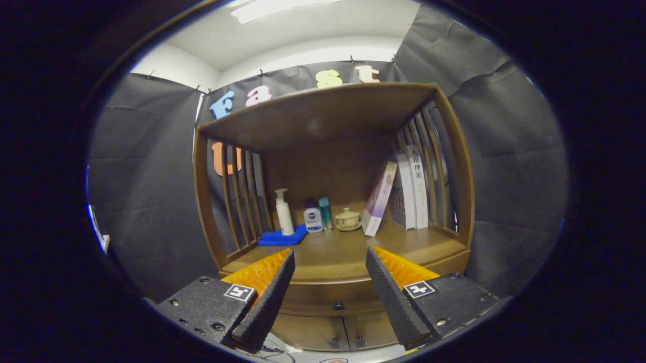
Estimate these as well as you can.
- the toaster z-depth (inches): Not in this picture
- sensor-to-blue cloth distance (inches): 18
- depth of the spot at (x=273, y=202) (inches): 24
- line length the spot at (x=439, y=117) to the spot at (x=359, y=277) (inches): 42
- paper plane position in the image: Not in view
